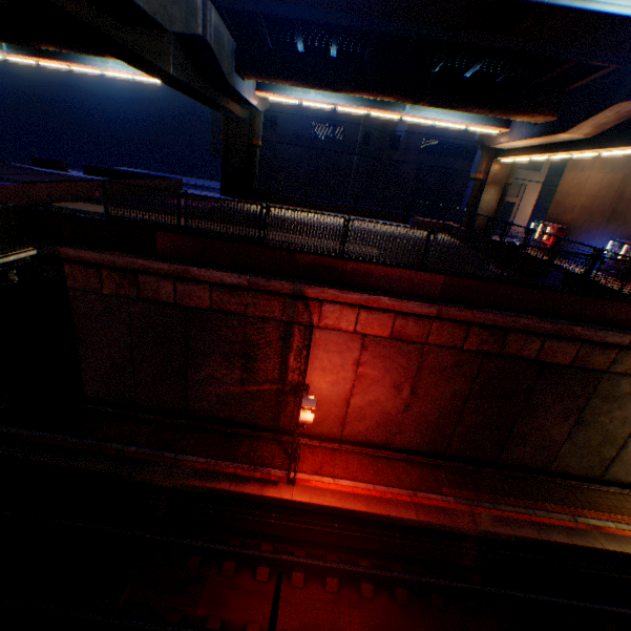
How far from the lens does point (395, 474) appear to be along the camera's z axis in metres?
12.2

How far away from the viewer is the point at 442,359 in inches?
451

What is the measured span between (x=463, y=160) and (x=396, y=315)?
3628cm

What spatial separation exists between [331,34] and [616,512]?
2304 cm

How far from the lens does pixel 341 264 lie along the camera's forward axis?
1052cm

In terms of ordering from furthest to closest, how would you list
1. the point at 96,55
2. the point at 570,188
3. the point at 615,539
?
the point at 570,188
the point at 96,55
the point at 615,539

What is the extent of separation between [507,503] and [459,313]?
23.1ft

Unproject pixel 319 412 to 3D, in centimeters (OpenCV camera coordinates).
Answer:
(15, 362, 1256)

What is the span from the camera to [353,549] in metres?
10.9

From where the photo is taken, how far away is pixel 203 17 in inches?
550

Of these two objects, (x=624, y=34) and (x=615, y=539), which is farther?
(x=615, y=539)

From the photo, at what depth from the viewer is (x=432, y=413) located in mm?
12334

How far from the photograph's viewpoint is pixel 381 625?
8.98 meters

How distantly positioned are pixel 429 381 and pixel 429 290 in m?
3.33

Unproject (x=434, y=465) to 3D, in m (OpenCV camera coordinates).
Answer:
(4.52, 5.74, 12.90)

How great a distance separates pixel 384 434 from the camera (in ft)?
42.1

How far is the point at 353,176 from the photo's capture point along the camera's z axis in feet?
131

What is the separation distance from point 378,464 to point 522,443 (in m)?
5.43

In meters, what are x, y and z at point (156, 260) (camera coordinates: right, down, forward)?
(-4.98, -1.71, 10.43)

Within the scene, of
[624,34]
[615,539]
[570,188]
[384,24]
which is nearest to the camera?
[624,34]

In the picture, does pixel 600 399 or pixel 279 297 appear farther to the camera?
pixel 600 399

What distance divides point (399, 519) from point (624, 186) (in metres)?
24.5

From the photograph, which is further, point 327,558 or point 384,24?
point 384,24
